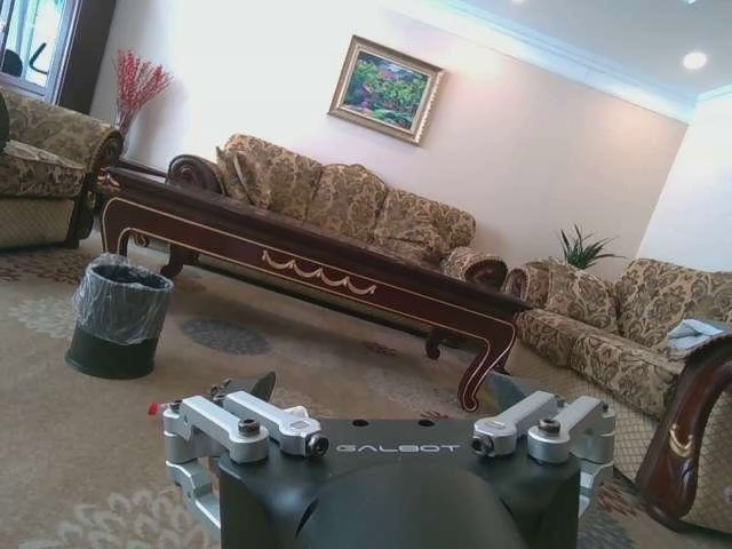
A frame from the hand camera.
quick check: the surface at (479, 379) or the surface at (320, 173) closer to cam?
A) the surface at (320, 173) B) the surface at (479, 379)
B)
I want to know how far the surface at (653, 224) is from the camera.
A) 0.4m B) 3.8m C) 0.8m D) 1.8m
B)
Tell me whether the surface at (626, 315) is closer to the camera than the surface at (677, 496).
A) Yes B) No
B)
